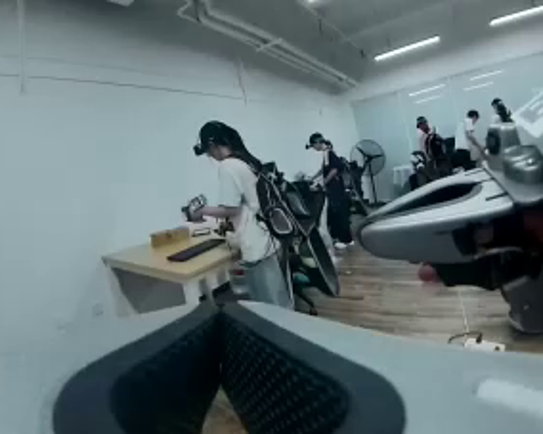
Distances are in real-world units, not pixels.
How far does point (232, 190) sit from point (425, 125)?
4.992 metres

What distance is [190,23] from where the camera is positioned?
2.733 m

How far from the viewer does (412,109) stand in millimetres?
5620

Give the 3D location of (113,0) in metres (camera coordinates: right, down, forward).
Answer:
(-1.302, -1.823, 1.776)

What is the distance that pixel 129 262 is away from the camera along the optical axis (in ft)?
5.828

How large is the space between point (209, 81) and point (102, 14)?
54.65 inches

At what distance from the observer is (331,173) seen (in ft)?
11.697

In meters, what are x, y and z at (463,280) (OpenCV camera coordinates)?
(0.139, 0.049, 0.199)

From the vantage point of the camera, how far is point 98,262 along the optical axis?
1.954 meters

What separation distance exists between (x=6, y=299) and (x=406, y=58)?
736.4 cm

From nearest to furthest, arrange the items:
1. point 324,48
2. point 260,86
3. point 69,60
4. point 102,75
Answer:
point 69,60
point 102,75
point 260,86
point 324,48

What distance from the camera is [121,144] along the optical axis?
2.109m

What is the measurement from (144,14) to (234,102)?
1.488 meters

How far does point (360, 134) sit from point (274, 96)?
3026mm

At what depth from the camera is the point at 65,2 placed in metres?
1.567

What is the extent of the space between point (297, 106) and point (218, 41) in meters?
1.961

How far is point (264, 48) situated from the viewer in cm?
335.1

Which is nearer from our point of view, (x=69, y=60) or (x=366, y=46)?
(x=69, y=60)

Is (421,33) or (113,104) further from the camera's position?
(421,33)

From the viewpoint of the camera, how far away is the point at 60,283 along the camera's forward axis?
170.1 centimetres

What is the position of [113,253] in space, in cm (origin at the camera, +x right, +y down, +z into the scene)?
(-121.1, 32.0, 205.9)

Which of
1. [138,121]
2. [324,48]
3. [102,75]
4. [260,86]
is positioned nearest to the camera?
[102,75]

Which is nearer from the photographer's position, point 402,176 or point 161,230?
point 161,230
